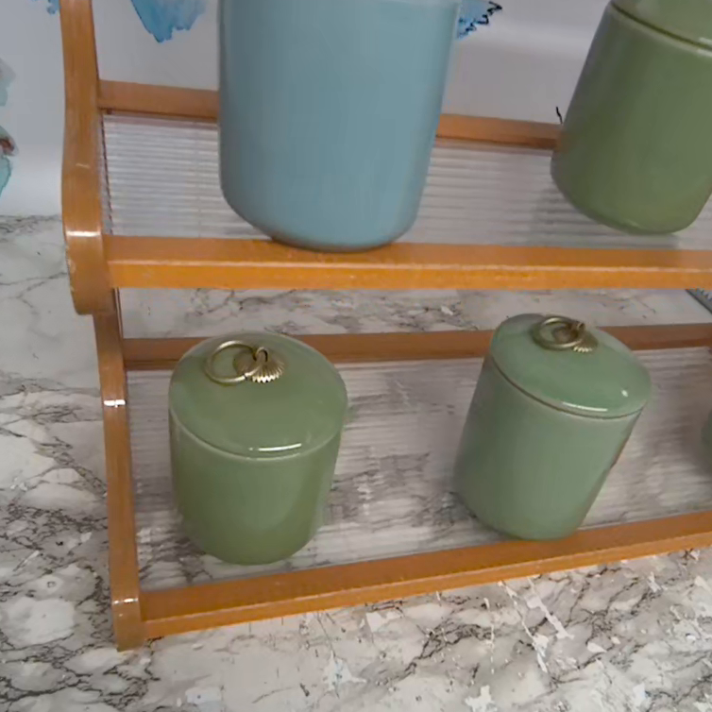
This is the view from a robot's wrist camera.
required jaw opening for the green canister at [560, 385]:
7.3 cm.
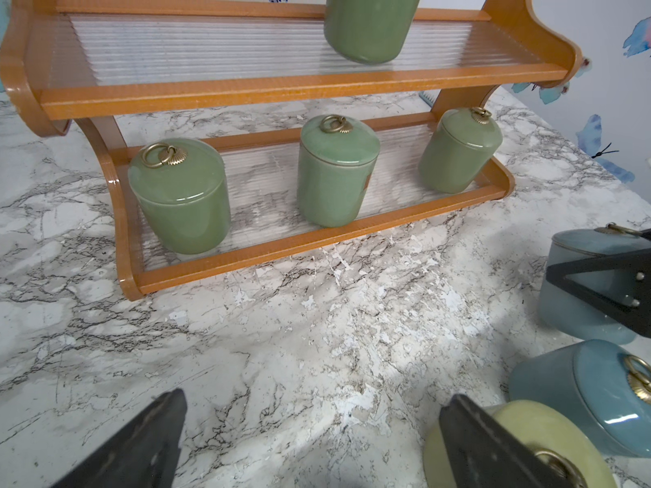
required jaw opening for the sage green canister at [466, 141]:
7.1 cm.
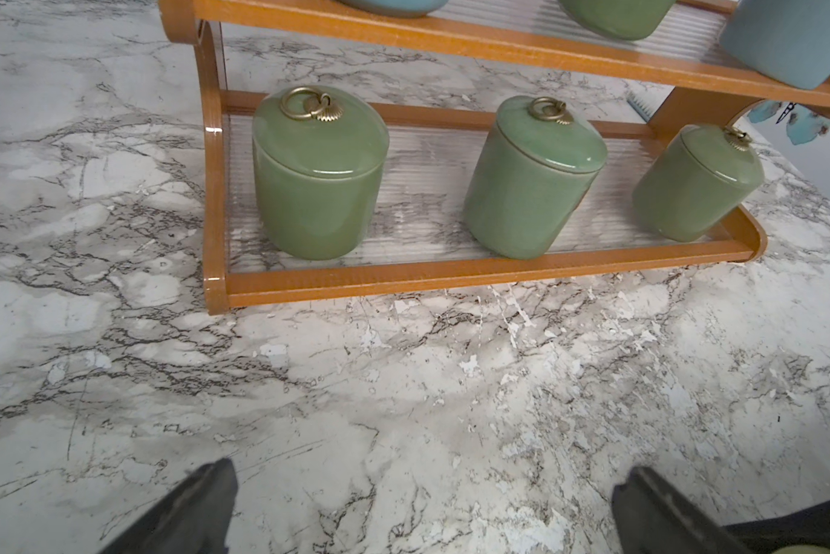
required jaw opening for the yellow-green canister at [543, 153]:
7.3 cm.
